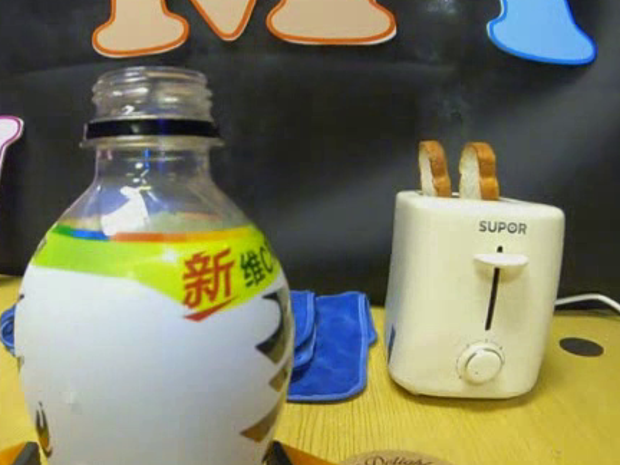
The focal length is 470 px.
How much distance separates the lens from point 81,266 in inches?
3.03

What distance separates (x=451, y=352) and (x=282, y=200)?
12.08 inches

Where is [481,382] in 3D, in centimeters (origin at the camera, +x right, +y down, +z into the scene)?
(13.2, 11.7, 30.3)

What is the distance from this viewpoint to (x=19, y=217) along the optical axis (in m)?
0.571

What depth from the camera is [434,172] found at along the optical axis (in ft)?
1.277

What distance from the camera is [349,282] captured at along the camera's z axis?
572mm

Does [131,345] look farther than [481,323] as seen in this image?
No

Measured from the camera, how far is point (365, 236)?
21.90 inches

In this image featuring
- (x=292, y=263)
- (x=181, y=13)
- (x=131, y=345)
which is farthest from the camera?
(x=292, y=263)

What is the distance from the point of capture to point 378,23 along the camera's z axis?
0.482 meters

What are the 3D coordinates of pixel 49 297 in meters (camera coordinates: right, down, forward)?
(-0.049, 0.014, 0.076)

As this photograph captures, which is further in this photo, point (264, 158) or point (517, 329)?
point (264, 158)

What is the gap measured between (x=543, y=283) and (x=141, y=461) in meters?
0.306

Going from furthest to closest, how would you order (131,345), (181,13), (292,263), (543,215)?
(292,263) > (181,13) > (543,215) > (131,345)

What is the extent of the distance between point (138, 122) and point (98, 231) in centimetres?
2.7

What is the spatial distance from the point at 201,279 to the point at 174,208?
1.8cm

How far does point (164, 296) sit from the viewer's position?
7.7 cm

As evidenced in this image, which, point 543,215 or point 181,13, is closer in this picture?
point 543,215

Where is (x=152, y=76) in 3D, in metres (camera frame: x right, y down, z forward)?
(-0.031, -0.038, 0.088)

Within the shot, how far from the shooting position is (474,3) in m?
0.477

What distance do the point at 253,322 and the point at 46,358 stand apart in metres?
0.042

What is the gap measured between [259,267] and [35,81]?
60.2 cm

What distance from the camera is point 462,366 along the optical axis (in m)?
0.309
